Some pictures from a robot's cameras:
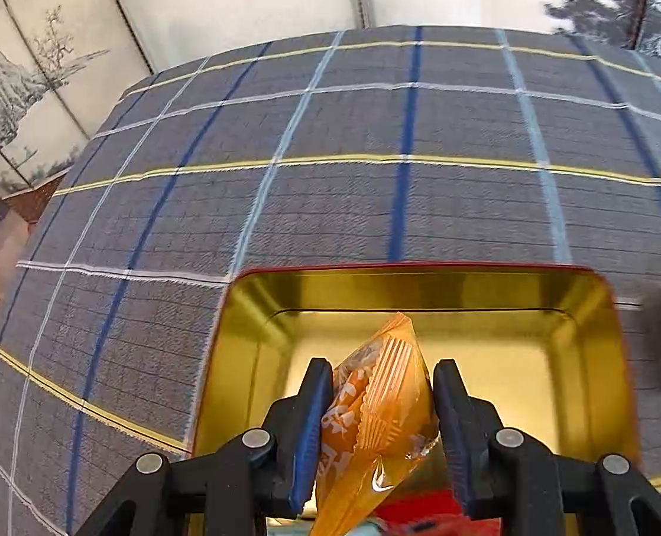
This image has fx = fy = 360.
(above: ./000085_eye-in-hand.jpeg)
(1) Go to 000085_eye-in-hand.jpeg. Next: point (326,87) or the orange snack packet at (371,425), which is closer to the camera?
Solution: The orange snack packet at (371,425).
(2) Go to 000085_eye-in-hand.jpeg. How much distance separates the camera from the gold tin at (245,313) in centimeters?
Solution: Approx. 17.5 centimeters.
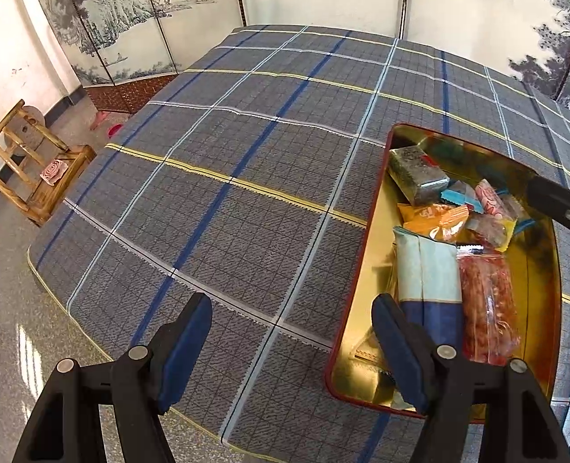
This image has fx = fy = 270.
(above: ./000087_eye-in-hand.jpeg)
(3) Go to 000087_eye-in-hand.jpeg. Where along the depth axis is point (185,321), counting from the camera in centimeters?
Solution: Approx. 9.0 centimeters.
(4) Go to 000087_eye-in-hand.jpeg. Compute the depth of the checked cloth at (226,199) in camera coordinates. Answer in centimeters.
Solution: Approx. 26.4 centimeters.
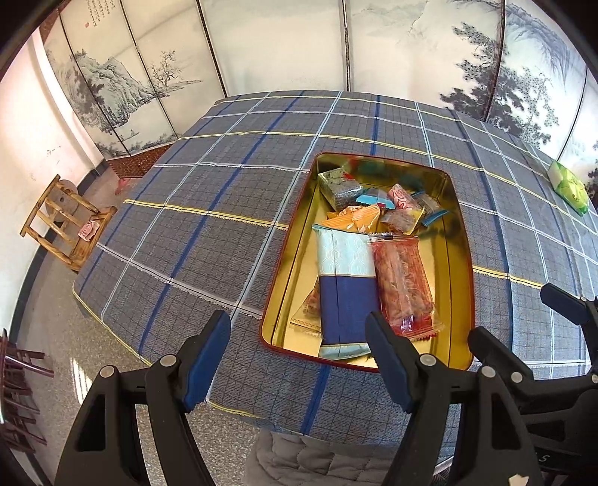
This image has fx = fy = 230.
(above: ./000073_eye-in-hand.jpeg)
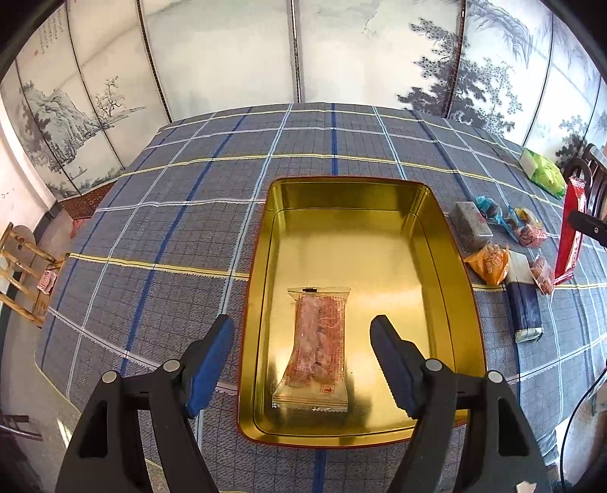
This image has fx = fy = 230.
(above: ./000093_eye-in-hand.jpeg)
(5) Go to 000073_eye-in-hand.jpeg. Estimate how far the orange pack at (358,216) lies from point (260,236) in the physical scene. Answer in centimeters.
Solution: Approx. 11.8 centimeters.
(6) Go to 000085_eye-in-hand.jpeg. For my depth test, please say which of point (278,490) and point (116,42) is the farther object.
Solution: Point (116,42).
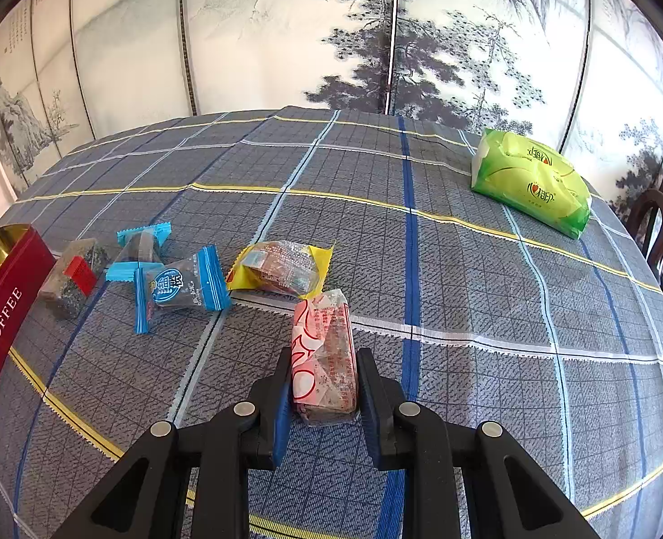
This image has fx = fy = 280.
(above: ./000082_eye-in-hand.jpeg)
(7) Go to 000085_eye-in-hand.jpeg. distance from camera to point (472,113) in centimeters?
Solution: Approx. 27.1 centimeters.
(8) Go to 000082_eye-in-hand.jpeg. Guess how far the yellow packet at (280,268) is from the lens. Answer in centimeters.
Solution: Approx. 13.9 centimeters.
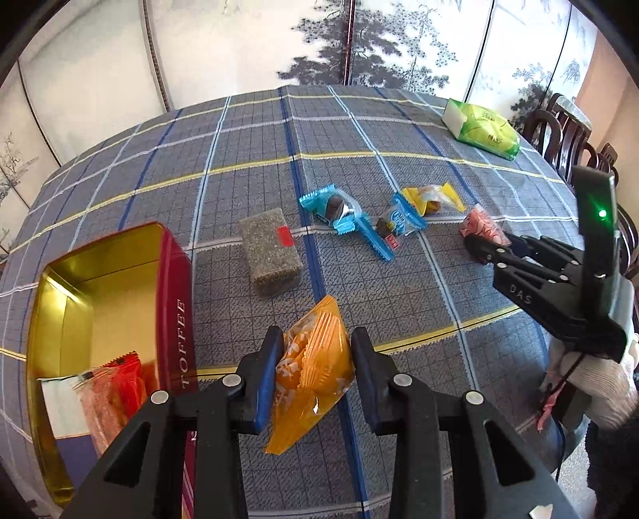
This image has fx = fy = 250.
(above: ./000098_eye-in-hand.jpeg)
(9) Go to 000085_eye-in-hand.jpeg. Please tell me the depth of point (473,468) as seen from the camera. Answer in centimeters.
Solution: Approx. 6.5 centimeters.
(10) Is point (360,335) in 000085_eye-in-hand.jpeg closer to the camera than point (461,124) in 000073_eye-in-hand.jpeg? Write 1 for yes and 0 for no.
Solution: 1
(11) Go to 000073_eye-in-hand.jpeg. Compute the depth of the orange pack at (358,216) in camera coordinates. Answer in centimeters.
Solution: Approx. 22.9 centimeters.
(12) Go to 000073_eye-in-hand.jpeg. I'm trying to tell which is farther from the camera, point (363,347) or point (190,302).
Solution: Point (190,302).
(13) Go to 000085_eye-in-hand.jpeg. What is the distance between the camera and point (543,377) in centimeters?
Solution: Approx. 15.5 centimeters.
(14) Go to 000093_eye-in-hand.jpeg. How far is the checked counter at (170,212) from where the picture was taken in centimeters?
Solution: Approx. 29.3 centimeters.
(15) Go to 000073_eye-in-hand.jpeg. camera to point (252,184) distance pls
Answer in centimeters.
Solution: Approx. 32.6 centimeters.
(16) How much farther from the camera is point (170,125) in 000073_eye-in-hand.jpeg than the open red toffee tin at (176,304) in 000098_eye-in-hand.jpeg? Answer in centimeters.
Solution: 88.2 centimeters.
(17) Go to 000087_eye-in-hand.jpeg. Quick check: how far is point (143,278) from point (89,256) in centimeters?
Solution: Approx. 9.1 centimeters.
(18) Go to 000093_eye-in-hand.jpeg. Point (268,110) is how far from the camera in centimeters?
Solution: Approx. 48.5 centimeters.
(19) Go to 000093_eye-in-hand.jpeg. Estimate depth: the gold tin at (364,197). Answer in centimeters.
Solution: Approx. 25.2 centimeters.
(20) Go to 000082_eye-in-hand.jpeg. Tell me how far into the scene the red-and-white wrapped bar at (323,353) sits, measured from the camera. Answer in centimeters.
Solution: Approx. 9.9 centimeters.
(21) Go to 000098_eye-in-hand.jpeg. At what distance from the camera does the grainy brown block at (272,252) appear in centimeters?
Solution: Approx. 16.8 centimeters.
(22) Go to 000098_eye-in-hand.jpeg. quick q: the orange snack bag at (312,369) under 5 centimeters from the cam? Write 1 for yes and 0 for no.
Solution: 0
